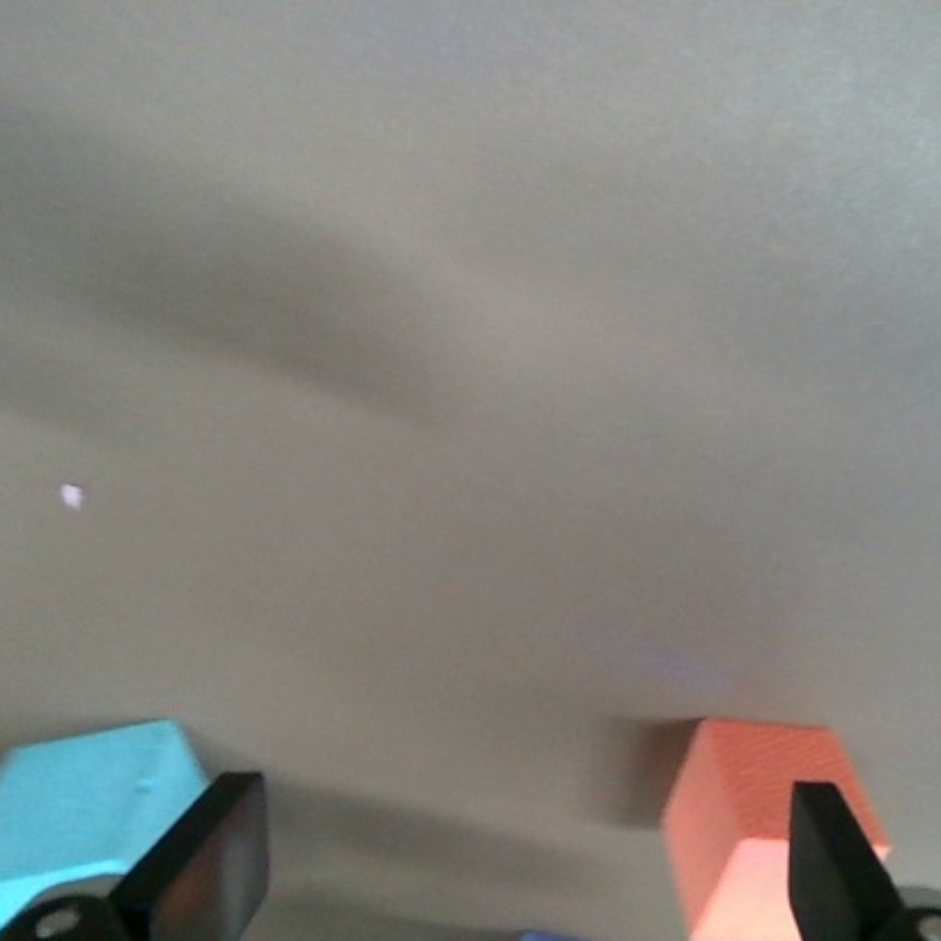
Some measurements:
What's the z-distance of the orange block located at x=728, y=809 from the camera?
12.8in
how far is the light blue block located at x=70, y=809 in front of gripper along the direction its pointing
5.0in
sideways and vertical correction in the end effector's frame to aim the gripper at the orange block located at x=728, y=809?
right: 2.5in, down: 2.7in
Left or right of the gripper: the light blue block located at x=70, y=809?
left
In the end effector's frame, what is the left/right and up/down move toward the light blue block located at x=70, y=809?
left: 6.4in, down: 2.2in
